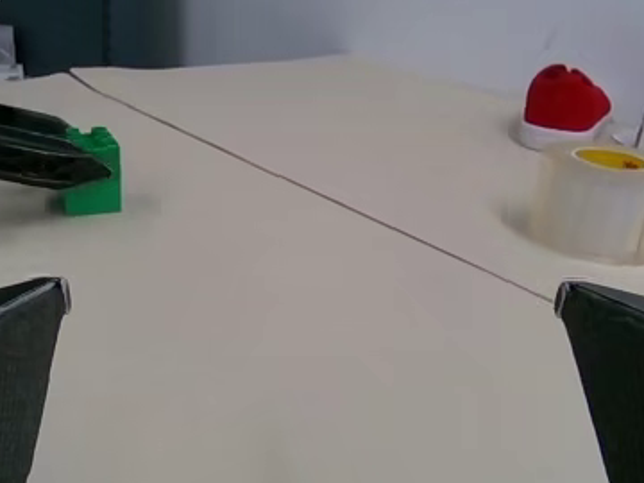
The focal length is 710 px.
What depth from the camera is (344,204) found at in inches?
16.80

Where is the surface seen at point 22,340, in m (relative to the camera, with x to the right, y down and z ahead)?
(-0.036, 0.012, 0.082)

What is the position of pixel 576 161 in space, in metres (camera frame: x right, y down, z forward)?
(0.135, -0.043, 0.387)

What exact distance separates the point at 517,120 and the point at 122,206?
423 mm

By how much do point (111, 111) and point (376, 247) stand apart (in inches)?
12.23

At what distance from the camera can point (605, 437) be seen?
0.09 m

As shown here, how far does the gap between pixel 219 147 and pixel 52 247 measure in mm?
200

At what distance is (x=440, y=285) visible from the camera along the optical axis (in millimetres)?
337

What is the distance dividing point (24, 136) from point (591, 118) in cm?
44.9

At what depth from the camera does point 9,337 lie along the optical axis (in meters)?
0.08

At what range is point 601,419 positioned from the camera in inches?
3.61

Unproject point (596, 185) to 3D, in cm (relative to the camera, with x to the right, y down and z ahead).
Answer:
(14.3, -2.9, 38.0)

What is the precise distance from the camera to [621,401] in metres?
0.09

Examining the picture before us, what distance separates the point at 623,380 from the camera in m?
0.09

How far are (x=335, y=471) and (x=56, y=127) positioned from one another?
24.7 cm

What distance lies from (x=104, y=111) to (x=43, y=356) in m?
0.52

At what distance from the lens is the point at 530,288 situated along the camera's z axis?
1.124 feet

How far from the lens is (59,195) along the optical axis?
0.39 metres
